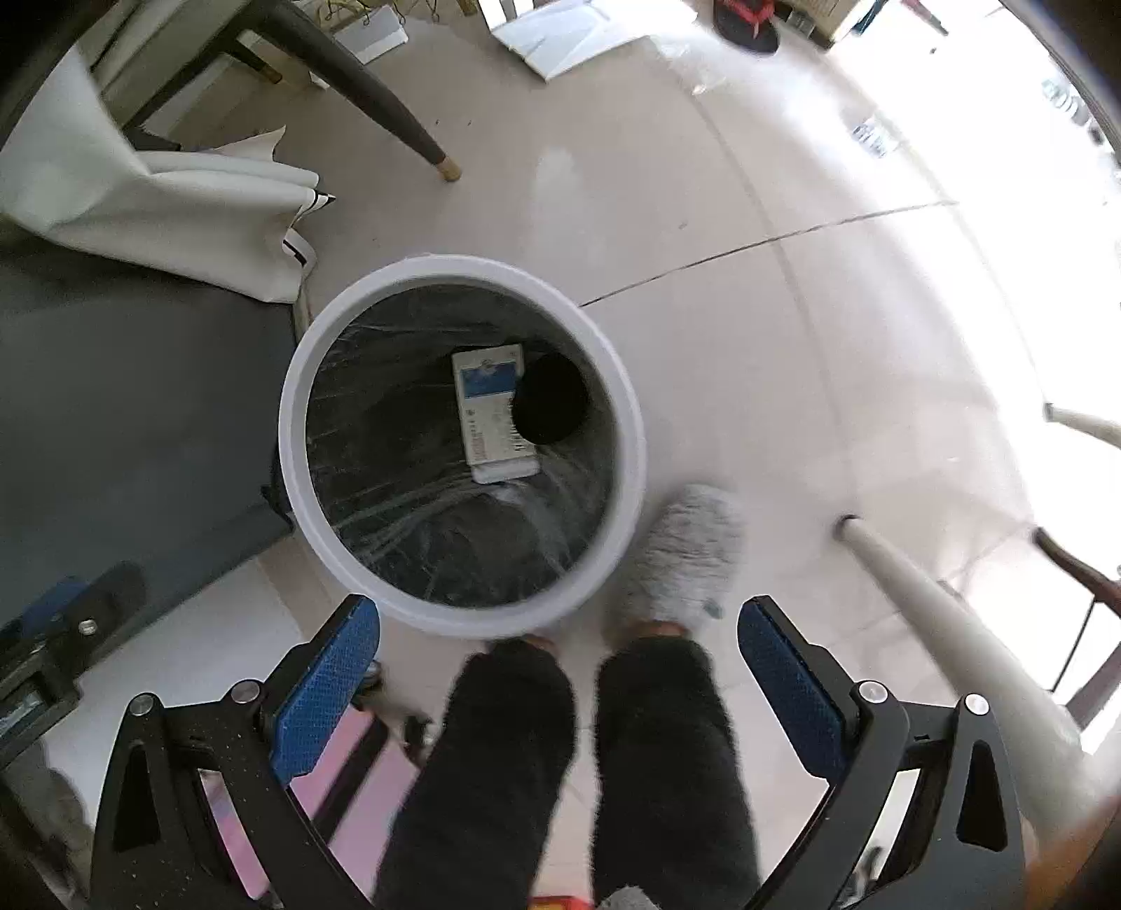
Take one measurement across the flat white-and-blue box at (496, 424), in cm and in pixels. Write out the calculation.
Real size ≈ 13.2 cm
Edges: (485, 348), (505, 481)
Size in the image = √((505 - 485)² + (481 - 348)²) = 134 px
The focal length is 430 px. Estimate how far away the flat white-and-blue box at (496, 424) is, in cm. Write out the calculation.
Distance = focal length · real size / size in the image = 430 · 13.2 / 134 = 42.4 cm
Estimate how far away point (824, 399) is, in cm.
43.6
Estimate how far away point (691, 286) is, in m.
0.423
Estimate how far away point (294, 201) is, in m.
0.321
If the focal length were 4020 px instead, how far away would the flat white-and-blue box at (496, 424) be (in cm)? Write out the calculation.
Distance = focal length · real size / size in the image = 4020 · 13.2 / 134 = 396.0 cm
